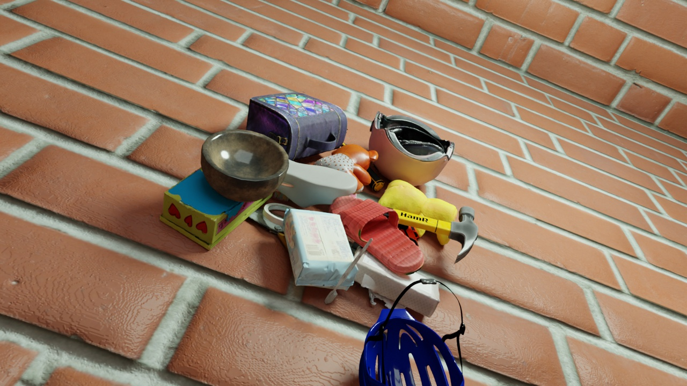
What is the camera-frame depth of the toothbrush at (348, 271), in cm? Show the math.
Edges: (370, 239), (327, 304)
Real span across the line of sight ≈ 13.5 cm
Apparent span = √((370 - 327)² + (304 - 239)²) = 78 px
Focal length ≈ 490 px
Distance = focal length × real span / apparent span = 490 × 13.5 / 78 = 84.8 cm
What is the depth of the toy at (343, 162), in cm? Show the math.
Edges: (331, 151), (372, 180)
Real span across the line of sight ≈ 12.0 cm
Apparent span = √((372 - 331)² + (180 - 151)²) = 50 px
Distance = focal length × real span / apparent span = 490 × 12.0 / 50 = 117.6 cm
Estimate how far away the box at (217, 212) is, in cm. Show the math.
Edges: (160, 219), (270, 196)
Real span across the line of sight ≈ 22.2 cm
Apparent span = √((270 - 160)² + (219 - 196)²) = 112 px
Distance = focal length × real span / apparent span = 490 × 22.2 / 112 = 97.1 cm
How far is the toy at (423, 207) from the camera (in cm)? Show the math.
Edges: (382, 195), (449, 240)
Real span across the line of sight ≈ 19.5 cm
Apparent span = √((449 - 382)² + (240 - 195)²) = 81 px
Distance = focal length × real span / apparent span = 490 × 19.5 / 81 = 118.0 cm
